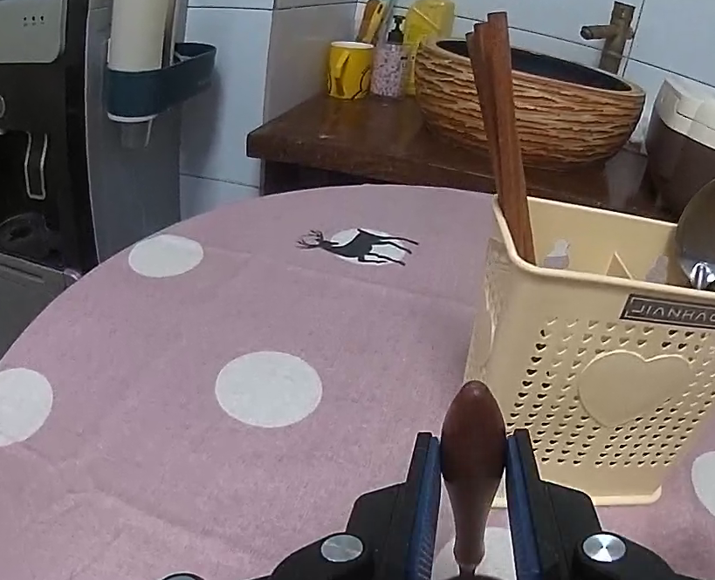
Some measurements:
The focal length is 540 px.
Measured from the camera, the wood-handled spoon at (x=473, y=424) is 11.1 cm away.
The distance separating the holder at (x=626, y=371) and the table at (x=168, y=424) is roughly 26.0 cm.
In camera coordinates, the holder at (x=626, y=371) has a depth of 21.1 cm.
